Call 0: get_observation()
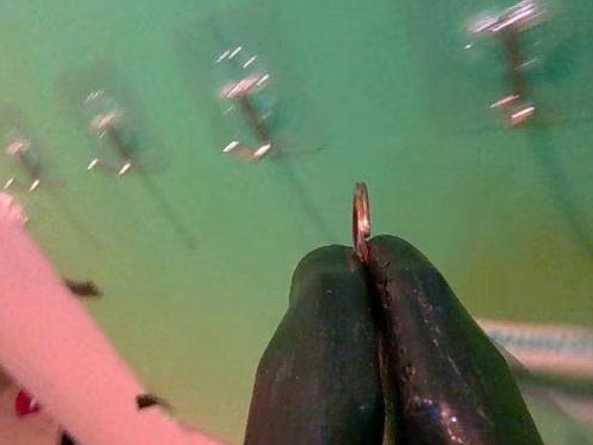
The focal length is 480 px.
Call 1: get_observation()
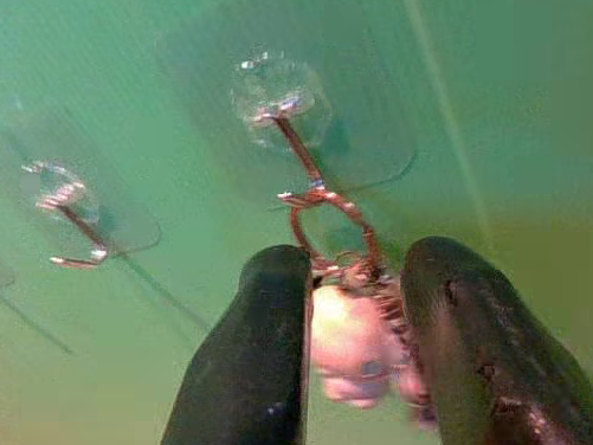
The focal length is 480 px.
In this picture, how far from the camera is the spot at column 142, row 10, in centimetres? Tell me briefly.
10.8 cm.
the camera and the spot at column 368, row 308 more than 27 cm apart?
no
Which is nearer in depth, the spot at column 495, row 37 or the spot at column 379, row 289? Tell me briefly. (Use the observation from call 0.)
The spot at column 379, row 289.
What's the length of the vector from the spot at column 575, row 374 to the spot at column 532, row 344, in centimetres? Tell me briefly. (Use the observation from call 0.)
Best guess: 1.8 cm.
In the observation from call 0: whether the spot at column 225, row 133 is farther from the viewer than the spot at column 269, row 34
yes
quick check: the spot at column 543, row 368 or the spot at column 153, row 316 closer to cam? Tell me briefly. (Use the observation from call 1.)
Pretty sure it's the spot at column 543, row 368.
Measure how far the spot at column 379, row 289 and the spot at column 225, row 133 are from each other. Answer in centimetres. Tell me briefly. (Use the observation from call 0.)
The distance is about 12.9 cm.
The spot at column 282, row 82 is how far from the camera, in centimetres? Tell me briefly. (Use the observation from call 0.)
Somewhere near 15.9 cm.
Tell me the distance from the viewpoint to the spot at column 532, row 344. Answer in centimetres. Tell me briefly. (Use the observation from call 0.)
It's about 17.3 cm away.
